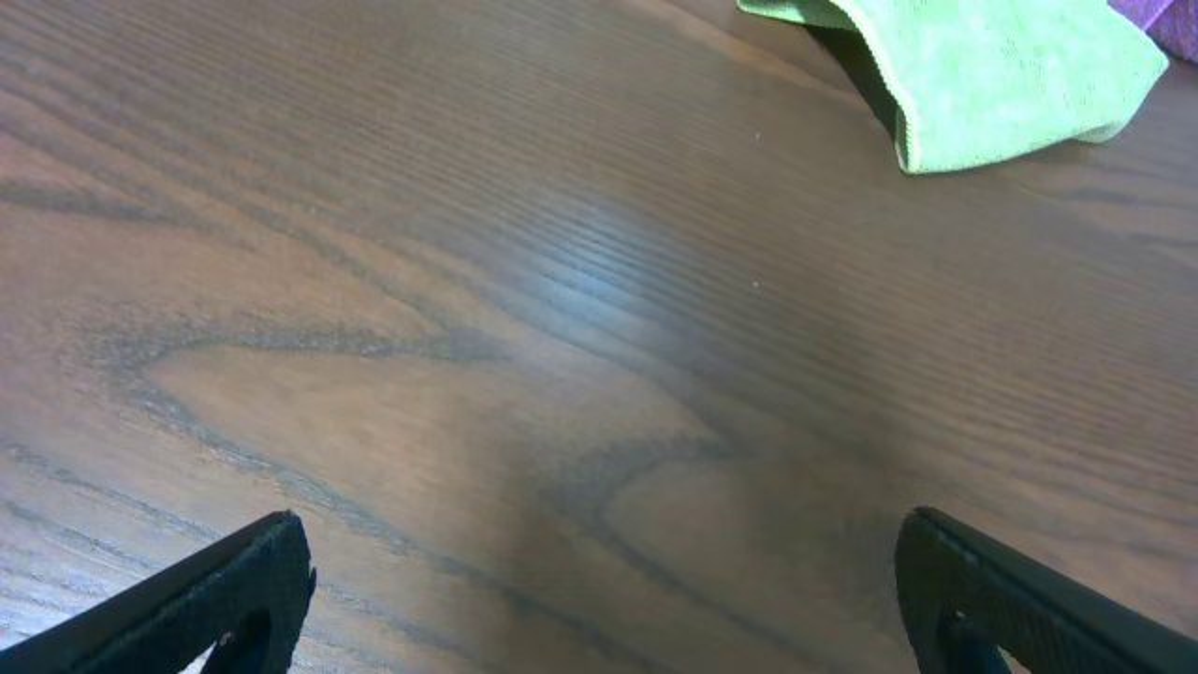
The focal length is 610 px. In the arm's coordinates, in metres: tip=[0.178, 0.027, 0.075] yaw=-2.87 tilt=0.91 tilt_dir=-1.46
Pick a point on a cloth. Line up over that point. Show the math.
Cloth: at (1017, 75)
Spot straight below the gripper: (528, 591)
Gap right in the picture: about 0.203 m
Gap up in the picture: about 0.215 m
Picture right, in the arm's axes = (cos(yaw), sin(yaw)) = (cos(-2.87), sin(-2.87)) = (-0.963, -0.268)
Picture up, in the arm's axes = (-sin(yaw), cos(yaw)) = (0.268, -0.963)
Move = gap right * picture right + gap up * picture up = 0.203 * (-0.963, -0.268) + 0.215 * (0.268, -0.963) = (-0.138, -0.261) m
Goal = tip + move = (0.178, 0.027) + (-0.138, -0.261) = (0.040, -0.234) m
Distance to move = sqrt((-0.138)^2 + (-0.261)^2) = 0.295 m
Lined up before the move (within 0.02 m)? 0.295 >= 0.02, so no
